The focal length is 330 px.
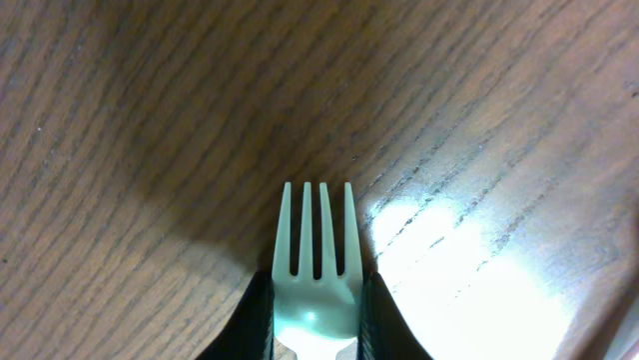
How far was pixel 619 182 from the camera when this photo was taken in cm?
8.1

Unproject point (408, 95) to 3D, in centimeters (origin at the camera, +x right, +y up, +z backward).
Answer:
(2.1, 1.9, -7.4)

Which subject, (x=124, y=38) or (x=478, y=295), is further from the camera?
(x=478, y=295)

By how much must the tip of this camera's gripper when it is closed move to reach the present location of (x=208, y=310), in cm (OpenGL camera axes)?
(-3.4, -0.7, -0.7)

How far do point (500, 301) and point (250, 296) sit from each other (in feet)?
0.245

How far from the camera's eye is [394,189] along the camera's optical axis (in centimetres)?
8.3

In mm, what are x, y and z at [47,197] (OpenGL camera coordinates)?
(-73, -5, -87)

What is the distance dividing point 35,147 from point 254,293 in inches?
2.63

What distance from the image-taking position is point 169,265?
95 millimetres

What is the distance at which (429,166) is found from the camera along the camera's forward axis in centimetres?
8.0

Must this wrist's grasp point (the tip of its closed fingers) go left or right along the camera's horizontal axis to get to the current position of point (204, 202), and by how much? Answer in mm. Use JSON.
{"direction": "left", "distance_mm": 30}

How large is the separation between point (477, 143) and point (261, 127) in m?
0.052

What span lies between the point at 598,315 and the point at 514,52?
86 millimetres

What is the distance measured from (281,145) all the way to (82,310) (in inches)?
3.43

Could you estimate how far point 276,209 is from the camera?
0.086 meters

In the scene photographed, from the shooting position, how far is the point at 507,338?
0.337 feet

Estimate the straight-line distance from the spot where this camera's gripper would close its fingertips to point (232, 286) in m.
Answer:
0.026

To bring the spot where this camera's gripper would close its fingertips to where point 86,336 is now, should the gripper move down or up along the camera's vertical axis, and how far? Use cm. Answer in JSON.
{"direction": "down", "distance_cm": 1.8}

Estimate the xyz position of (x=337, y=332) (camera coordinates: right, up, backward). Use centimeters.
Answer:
(0.6, -4.1, -8.7)

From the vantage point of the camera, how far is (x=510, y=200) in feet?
0.274

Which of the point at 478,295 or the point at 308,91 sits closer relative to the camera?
the point at 308,91

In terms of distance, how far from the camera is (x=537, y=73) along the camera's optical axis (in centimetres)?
7.1

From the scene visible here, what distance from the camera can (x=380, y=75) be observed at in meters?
0.072

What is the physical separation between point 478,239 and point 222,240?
7.1 centimetres
